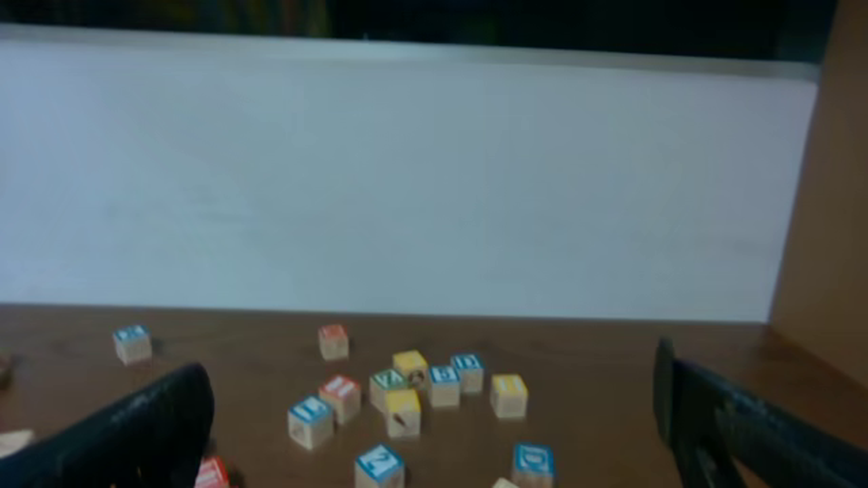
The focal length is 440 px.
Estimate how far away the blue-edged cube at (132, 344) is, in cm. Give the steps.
Physical span ≈ 4.2 cm
Opposite edges: (130, 327), (135, 362)
Apparent span = sqrt((135 - 130)^2 + (362 - 327)^2) = 35 px
Depth = focal length * physical span / apparent span = 440 * 4.2 / 35 = 52.8 cm
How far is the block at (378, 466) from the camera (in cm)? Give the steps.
Physical span ≈ 3.9 cm
Opposite edges: (356, 466), (404, 466)
Apparent span = 404 - 356 = 48 px
Depth = focal length * physical span / apparent span = 440 * 3.9 / 48 = 35.8 cm
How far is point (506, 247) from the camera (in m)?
0.635
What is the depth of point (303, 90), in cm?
56.5
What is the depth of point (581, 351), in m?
0.583
